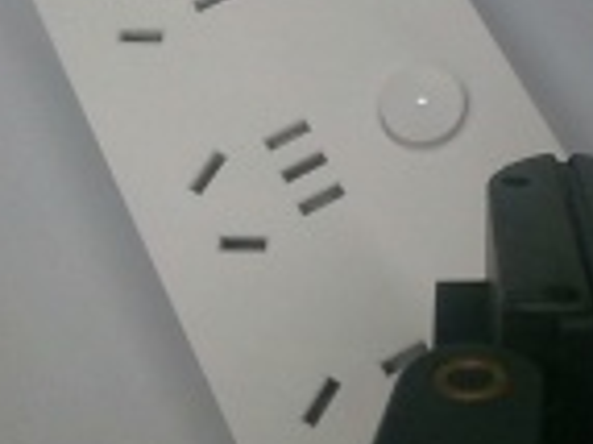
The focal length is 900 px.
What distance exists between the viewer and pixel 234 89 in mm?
155

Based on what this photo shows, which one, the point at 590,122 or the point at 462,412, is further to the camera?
the point at 590,122

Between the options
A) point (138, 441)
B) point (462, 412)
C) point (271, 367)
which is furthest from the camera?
point (138, 441)

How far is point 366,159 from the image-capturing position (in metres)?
0.148

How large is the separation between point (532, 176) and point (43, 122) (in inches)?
5.03

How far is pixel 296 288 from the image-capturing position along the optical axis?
0.144 meters

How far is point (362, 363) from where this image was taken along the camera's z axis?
0.458 ft

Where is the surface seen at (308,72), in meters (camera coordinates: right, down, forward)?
(0.002, -0.025, 0.153)

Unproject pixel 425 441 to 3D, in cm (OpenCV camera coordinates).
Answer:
(0.9, 1.6, 6.5)

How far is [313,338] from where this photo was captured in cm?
14.2

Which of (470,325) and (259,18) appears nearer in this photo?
(470,325)

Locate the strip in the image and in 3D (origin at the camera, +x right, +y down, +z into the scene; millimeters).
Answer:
(213, 72), at (-13, -25, 156)

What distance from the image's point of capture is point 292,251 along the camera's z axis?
14.6 cm

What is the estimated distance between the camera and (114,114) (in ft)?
0.516

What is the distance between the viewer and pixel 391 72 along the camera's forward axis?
0.495 ft

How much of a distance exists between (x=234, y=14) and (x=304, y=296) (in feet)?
0.167

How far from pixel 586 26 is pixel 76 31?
0.099 m
